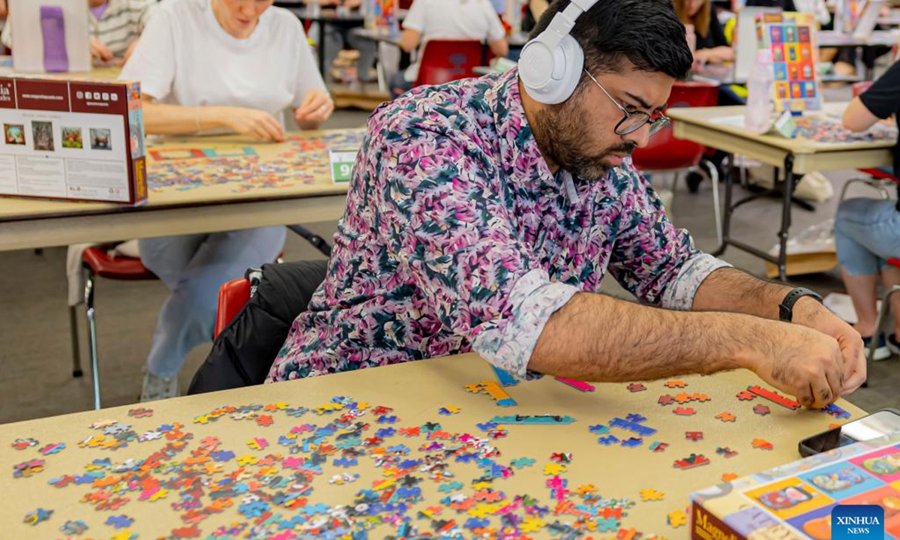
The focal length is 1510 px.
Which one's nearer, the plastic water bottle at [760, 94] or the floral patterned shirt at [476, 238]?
the floral patterned shirt
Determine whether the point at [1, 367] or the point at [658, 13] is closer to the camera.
the point at [658, 13]
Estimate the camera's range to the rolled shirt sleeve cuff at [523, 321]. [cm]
200 centimetres
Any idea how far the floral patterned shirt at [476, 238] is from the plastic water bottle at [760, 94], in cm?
230 centimetres
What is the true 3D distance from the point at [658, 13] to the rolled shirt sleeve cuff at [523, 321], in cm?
48 centimetres
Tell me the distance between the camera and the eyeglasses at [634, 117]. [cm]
215 centimetres
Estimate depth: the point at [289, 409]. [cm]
206 centimetres
